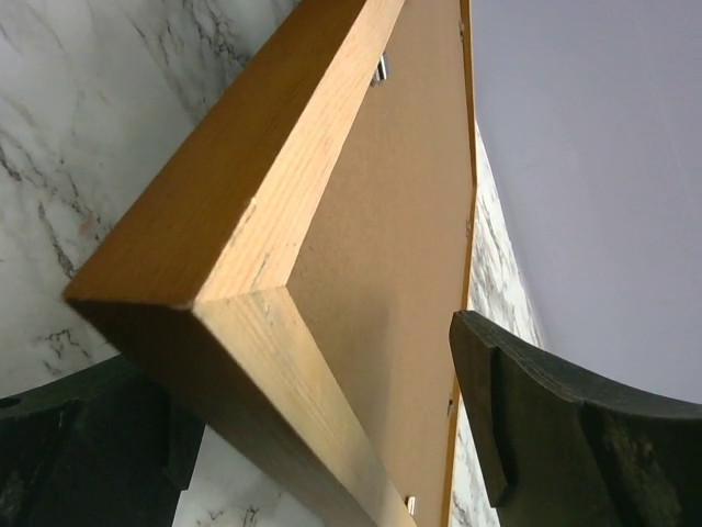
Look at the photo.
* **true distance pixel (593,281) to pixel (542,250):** 8.8 cm.
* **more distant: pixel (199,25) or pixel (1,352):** Pixel (199,25).
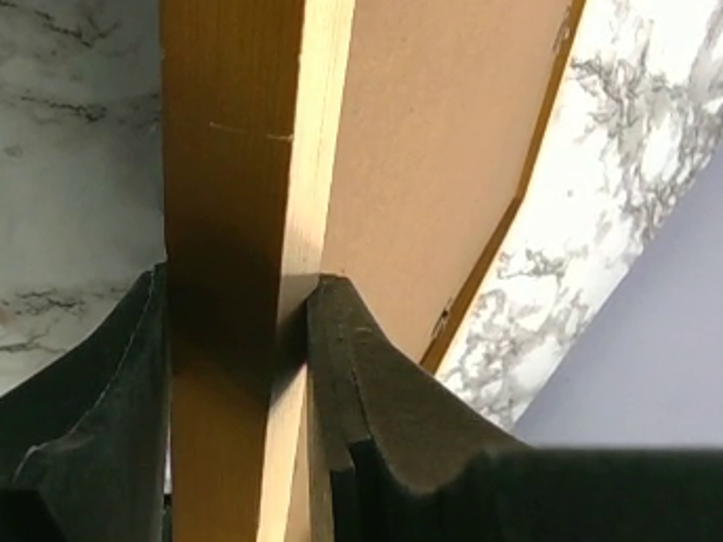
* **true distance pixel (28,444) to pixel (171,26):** 5.4 cm.
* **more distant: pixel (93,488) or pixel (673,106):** Pixel (673,106).
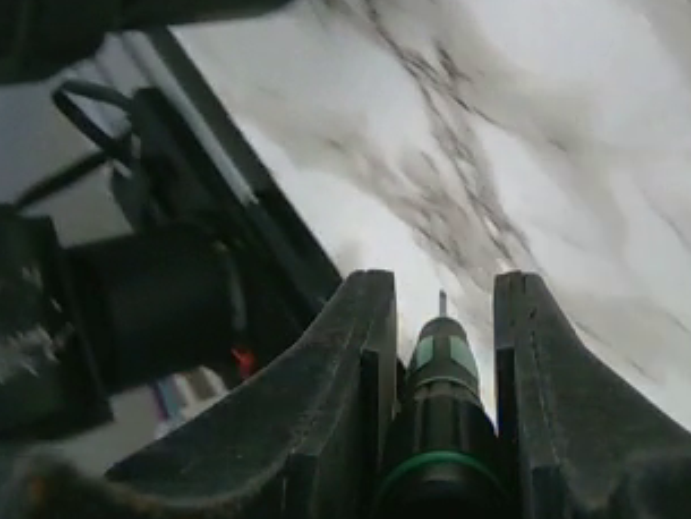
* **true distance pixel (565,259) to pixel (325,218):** 11.6 cm.
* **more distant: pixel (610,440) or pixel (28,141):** Pixel (28,141).
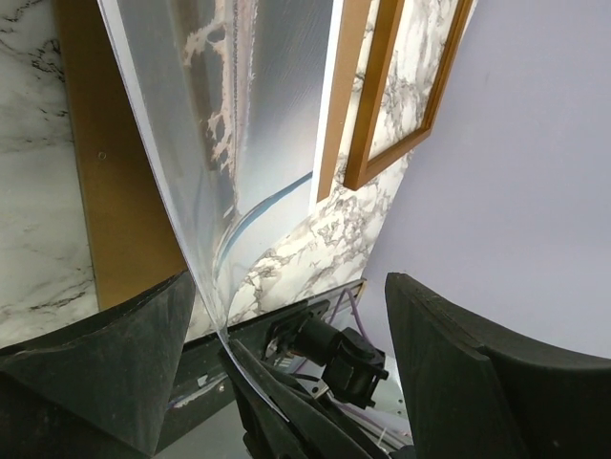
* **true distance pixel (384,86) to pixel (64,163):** 36.2 cm.
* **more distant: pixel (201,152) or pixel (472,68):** Pixel (472,68).
